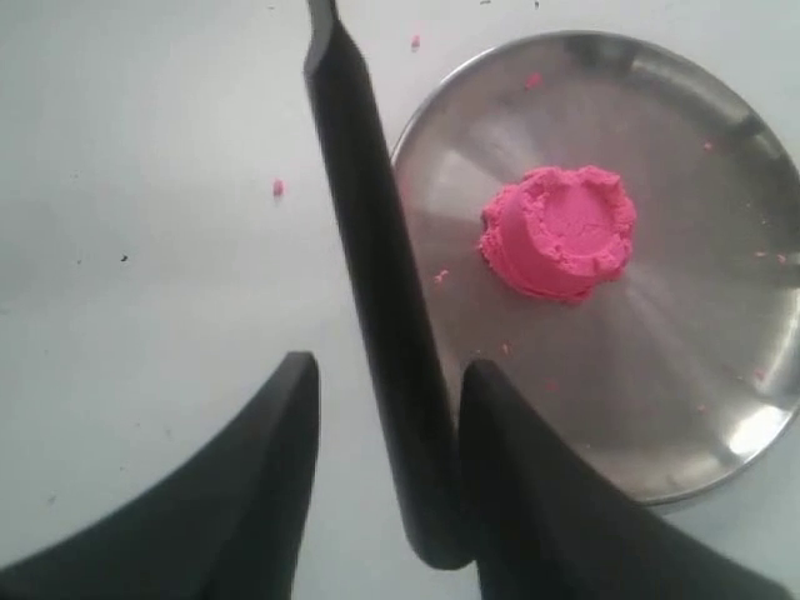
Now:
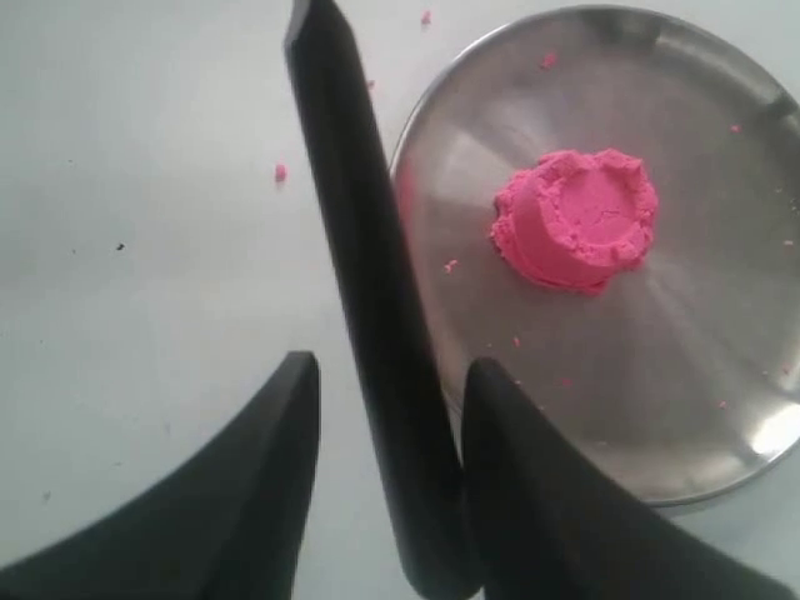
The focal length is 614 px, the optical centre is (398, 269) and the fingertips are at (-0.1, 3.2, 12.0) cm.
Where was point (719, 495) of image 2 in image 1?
[699, 494]
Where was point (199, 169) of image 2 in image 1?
[200, 184]
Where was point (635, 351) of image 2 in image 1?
[617, 357]
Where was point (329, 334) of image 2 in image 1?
[326, 341]
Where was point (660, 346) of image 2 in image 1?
[641, 352]
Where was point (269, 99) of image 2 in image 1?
[268, 117]
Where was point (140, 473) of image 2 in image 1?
[141, 477]
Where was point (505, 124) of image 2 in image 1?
[492, 142]
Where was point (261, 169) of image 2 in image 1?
[261, 184]
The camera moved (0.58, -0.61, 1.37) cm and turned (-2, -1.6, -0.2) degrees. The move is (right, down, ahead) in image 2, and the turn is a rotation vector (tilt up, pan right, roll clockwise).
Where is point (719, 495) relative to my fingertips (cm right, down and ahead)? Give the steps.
Match in image 1: (699, 494)
Lens distortion: small
Corrected for the turn = (699, 494) rotated by (2, 1.6, 0.2) degrees = (716, 474)
Parallax in y = 474 − 495 = -21 px
Pixels from centre = 474 − 269 = 205 px
Depth = (focal length × move down − pixels from centre × move ahead) ÷ parallax = (614 × (-0.61) − 205 × 1.37) ÷ (-21) = (-374.54 − 280.85) ÷ (-21) = -655.39 ÷ (-21) = 31.2 cm
Right of the camera ≈ 16.1 cm
Down from the camera ≈ 11.3 cm
From the fingertips = (right, down, depth) − fingertips = (16.1, 11.3, 31.2) − (-0.1, 3.2, 12.0) = (16.2, 8.1, 19.2) cm
If I closed now, would that point be between the fingertips? no
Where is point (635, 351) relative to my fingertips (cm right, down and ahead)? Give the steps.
Match in image 1: (617, 357)
Lens distortion: small
Corrected for the turn = (617, 357) rotated by (2, 1.6, 0.2) degrees = (635, 337)
Parallax in y = 337 − 351 = -14 px
Pixels from centre = 337 − 269 = 68 px
Depth = (focal length × move down − pixels from centre × move ahead) ÷ parallax = (614 × (-0.61) − 68 × 1.37) ÷ (-14) = (-374.54 − 93.16) ÷ (-14) = -467.7 ÷ (-14) = 33.4 cm
Right of the camera = (x − centre x) × depth ÷ focal length = (635 − 398) × 33.4 ÷ 614 = 12.9 cm
Down from the camera = (y − centre y) × depth ÷ focal length = (351 − 269) × 33.4 ÷ 614 = 4.5 cm
From the fingertips = (right, down, depth) − fingertips = (12.9, 4.5, 33.4) − (-0.1, 3.2, 12.0) = (13.0, 1.3, 21.4) cm
If I closed now, would that point be between the fingertips? no
